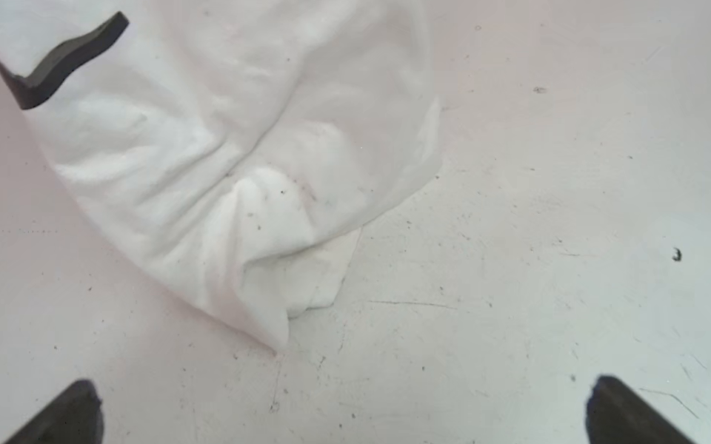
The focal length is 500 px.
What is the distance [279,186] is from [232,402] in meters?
0.121

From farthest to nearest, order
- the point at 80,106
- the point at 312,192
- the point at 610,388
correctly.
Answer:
the point at 312,192
the point at 80,106
the point at 610,388

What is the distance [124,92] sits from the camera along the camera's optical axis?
19.3 centimetres

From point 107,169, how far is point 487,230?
0.670 ft

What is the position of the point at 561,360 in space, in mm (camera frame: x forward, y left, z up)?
(264, -101, -61)

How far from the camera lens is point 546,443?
9.94 inches

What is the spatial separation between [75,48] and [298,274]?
0.525 ft

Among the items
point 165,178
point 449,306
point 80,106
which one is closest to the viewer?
point 80,106

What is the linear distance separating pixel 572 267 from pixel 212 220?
0.625ft

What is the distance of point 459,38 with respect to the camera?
360 mm

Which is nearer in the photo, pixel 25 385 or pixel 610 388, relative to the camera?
pixel 610 388

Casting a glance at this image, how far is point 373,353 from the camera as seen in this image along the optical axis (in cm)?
28.4

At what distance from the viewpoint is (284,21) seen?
201 millimetres

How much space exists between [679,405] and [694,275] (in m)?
0.061

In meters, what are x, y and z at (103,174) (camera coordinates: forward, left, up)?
(0.205, 0.106, 0.020)

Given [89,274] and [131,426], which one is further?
[89,274]

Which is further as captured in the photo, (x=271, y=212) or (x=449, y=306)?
(x=449, y=306)

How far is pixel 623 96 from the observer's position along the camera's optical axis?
315 millimetres

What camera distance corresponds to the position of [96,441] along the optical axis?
0.104m

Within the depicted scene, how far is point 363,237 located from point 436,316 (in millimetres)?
61

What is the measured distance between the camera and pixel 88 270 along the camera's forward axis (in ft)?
1.122

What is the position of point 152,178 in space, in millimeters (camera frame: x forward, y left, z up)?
(214, 89, 19)

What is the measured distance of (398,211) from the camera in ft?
1.029
